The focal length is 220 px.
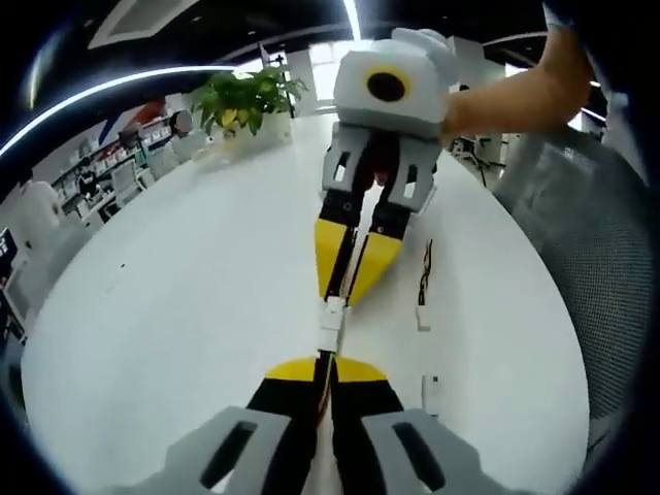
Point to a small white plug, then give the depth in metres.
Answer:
(429, 391), 0.100 metres

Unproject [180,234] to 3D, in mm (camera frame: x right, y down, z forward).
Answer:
(-229, -34, 283)

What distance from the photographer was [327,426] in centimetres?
9.4

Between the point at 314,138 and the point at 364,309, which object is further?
the point at 314,138

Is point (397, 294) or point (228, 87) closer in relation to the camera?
point (397, 294)

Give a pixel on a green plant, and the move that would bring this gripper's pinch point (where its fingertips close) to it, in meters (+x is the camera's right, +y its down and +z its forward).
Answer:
(243, 97), offset (-0.244, -0.516, 0.355)

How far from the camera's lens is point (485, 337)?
0.116 metres

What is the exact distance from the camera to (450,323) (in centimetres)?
13.2

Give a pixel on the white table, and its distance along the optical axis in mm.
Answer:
(187, 298), 180 mm

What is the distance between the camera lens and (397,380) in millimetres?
110

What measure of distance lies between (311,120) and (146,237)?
127.6 cm

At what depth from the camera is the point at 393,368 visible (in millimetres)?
116

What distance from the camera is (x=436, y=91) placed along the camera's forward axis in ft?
0.302

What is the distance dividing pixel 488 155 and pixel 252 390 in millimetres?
3759

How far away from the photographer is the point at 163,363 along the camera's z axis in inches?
4.98

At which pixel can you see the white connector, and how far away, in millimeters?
(330,319), 136 millimeters

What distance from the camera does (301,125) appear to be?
1052 mm

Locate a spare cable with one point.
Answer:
(424, 282)

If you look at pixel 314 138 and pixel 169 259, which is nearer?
pixel 169 259

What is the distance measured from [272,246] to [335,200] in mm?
108

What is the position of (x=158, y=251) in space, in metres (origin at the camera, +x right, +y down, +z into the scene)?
(-0.261, -0.008, 0.261)
